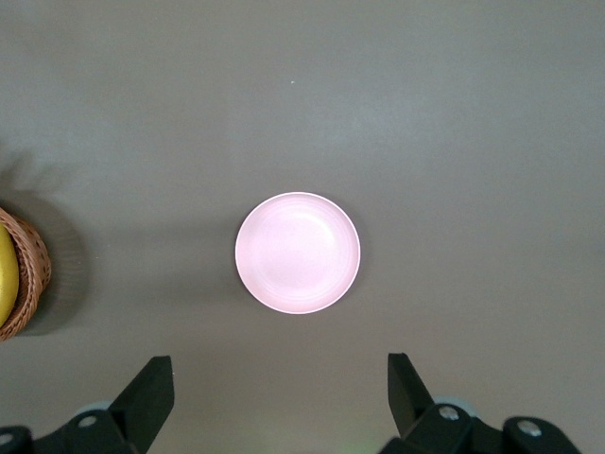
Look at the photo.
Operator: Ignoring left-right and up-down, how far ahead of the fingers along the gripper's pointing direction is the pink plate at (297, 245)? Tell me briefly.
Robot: Looks like 42.7 cm.
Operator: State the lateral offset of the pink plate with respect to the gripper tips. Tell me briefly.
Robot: Around 0.3 cm to the right.
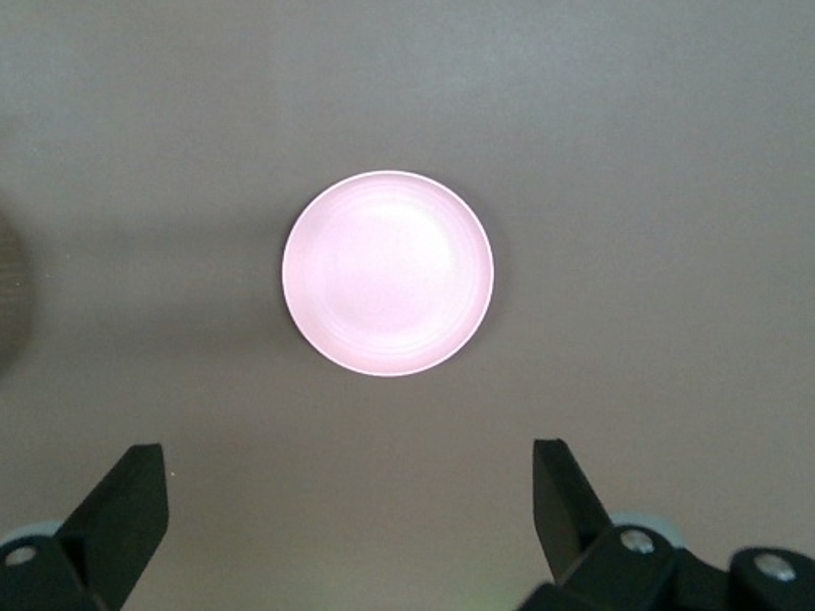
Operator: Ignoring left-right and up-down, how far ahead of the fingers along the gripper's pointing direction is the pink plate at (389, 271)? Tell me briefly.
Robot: Looks like 43.3 cm.
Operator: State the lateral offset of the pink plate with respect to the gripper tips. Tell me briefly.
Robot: Around 1.3 cm to the right.
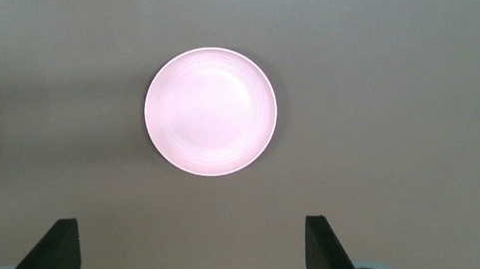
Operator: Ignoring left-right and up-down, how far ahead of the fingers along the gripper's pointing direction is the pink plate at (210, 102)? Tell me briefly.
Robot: Looks like 42.4 cm.
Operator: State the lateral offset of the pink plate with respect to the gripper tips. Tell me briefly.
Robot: Around 0.3 cm to the right.
